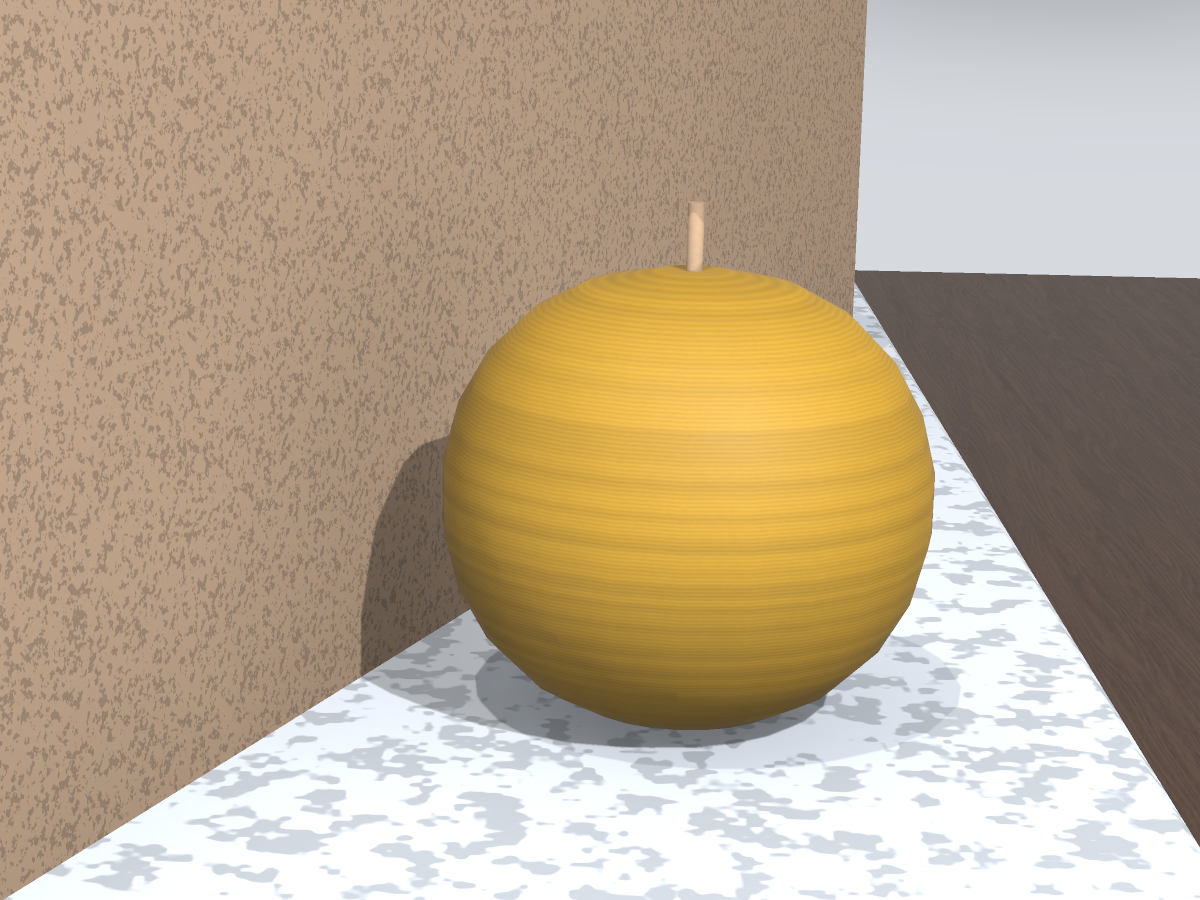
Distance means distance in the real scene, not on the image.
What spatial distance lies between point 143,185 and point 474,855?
0.097 meters

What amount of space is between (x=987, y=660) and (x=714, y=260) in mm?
155

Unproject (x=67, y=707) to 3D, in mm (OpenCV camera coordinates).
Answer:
(-68, 33, 326)

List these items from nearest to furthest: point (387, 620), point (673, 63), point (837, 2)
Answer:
1. point (387, 620)
2. point (673, 63)
3. point (837, 2)

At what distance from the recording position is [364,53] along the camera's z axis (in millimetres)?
385

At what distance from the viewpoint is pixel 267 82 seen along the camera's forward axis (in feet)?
1.175

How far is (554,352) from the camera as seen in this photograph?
0.364 metres

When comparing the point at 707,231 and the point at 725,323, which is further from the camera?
the point at 707,231

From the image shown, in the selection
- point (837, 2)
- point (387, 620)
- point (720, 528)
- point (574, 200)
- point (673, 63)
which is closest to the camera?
point (720, 528)

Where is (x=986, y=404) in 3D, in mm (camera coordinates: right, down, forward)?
(587, -69, 3867)

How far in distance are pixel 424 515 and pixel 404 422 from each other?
0.063 ft

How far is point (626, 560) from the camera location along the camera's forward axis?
35.2cm

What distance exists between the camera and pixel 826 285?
63.7cm

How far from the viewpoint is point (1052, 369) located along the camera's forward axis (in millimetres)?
4158

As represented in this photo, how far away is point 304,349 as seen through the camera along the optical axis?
14.84 inches

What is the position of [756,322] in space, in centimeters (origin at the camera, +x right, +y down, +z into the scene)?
(2.2, -1.8, 36.2)

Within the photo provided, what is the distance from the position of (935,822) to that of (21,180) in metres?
0.149

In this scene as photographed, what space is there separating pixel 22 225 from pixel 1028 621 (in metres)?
0.210

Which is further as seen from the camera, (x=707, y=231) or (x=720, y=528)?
(x=707, y=231)

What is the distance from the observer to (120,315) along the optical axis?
0.328 meters

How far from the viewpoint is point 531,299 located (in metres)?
0.457

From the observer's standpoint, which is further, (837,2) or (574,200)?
(837,2)

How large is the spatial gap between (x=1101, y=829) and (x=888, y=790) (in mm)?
31
